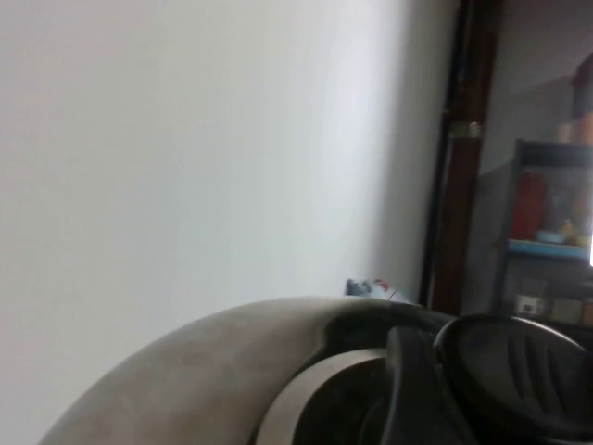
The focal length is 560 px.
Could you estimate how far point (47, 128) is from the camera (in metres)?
0.445

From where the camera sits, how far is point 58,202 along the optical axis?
465 mm

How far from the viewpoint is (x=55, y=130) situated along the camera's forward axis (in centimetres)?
45.2

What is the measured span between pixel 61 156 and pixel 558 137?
3.033 m

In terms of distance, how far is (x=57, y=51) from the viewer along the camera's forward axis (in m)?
0.446

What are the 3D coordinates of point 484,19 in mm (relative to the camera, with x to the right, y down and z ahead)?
(1021, -1132, 3017)

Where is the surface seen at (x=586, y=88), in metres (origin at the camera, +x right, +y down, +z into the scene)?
(1.521, -0.738, 2.930)

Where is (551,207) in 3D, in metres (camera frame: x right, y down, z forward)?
(1.385, -0.125, 3.021)

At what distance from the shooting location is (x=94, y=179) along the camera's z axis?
500mm

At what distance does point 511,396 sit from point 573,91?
330.2 cm

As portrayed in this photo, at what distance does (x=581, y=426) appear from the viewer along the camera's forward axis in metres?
0.097

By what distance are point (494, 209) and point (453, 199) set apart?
0.227 m

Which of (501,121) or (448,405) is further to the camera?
(501,121)

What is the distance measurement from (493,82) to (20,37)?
3053mm

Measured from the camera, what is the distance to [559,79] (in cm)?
298.7

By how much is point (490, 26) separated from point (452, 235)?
1155mm

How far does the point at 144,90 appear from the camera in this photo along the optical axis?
1.815ft

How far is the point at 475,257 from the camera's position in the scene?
3.259m

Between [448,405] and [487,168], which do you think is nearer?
[448,405]

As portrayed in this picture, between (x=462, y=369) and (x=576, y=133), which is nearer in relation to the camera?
(x=462, y=369)

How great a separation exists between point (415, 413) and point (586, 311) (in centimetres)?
327.8
